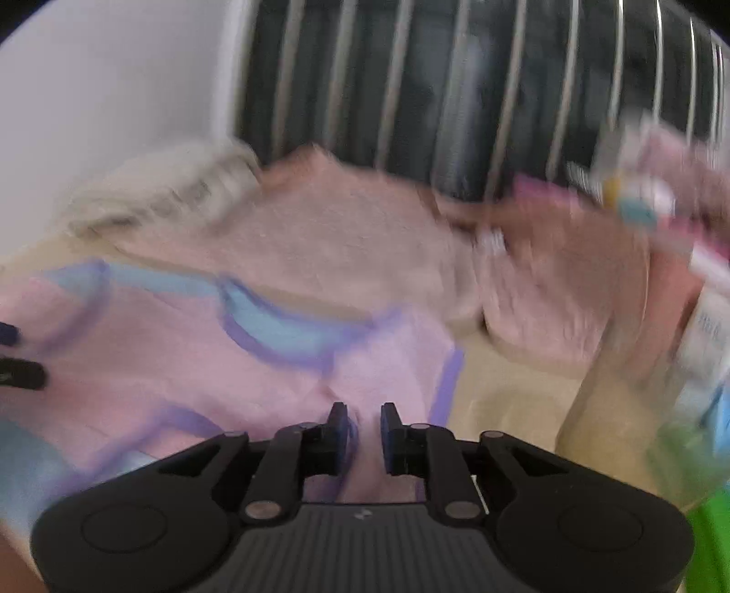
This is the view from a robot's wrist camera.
The estimated depth of the spot at 211,189 from the camera is 438mm.
The spot at 346,569 has a depth from the camera of 41mm.
Along the camera's viewing axis, the spot at 623,262 is 265mm out.
